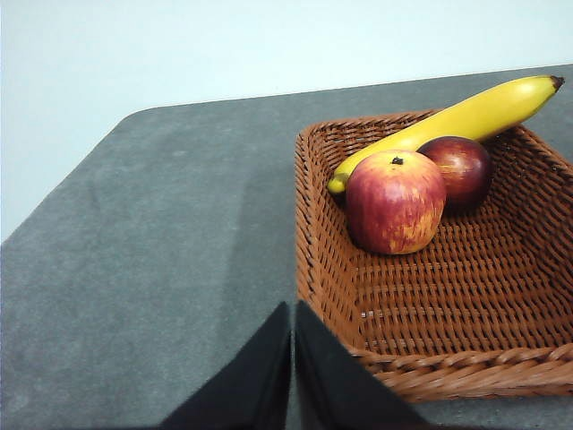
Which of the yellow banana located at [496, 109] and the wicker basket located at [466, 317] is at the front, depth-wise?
The wicker basket
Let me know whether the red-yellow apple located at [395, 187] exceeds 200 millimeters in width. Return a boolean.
False
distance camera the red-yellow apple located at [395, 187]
Roughly 26.5 centimeters
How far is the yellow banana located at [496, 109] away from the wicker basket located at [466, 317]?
Roughly 17.9 centimeters
